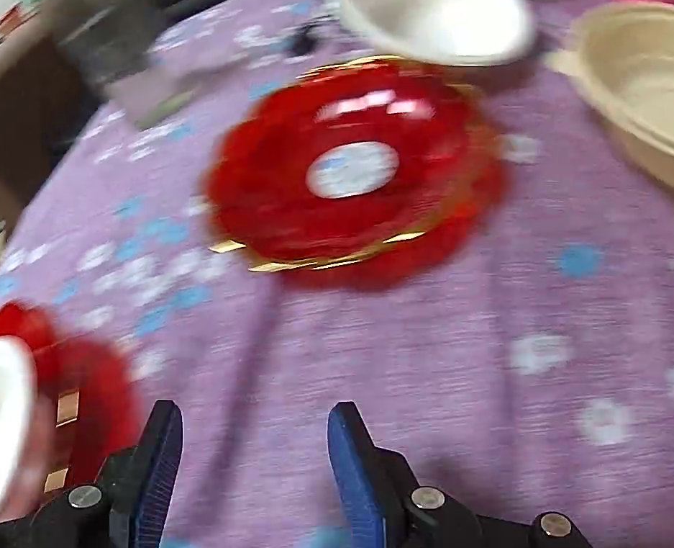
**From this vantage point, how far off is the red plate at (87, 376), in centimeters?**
22.2 centimeters from the camera.

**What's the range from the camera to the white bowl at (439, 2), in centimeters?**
Roughly 27.8 centimeters from the viewpoint.

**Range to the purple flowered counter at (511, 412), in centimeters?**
Close to 14.6 centimeters.

